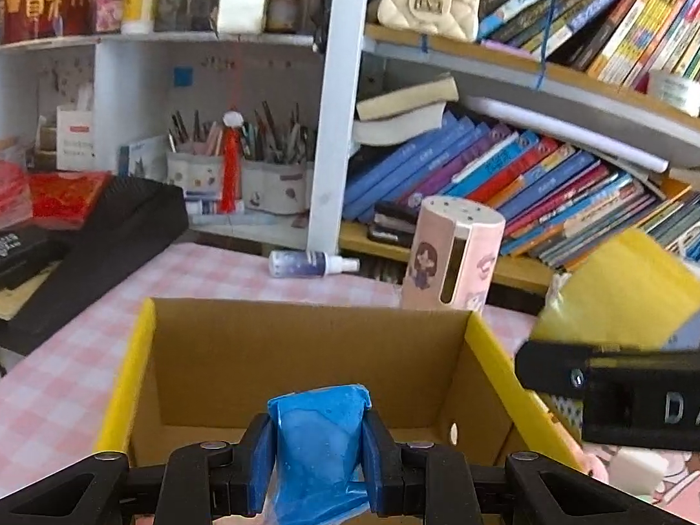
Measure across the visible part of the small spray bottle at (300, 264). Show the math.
Actual span ≈ 12.2 cm
Opposite edges: (268, 264), (359, 264)
Apparent span = 359 − 268 = 91 px
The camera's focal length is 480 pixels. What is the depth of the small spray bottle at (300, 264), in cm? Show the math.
Distance from the camera = focal length × actual span ÷ apparent span = 480 × 12.2 ÷ 91 = 64.4 cm
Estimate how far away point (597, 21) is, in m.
0.51
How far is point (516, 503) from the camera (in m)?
0.08
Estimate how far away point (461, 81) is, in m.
0.63
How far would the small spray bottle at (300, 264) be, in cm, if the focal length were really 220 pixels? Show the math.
Distance from the camera = focal length × actual span ÷ apparent span = 220 × 12.2 ÷ 91 = 29.5 cm
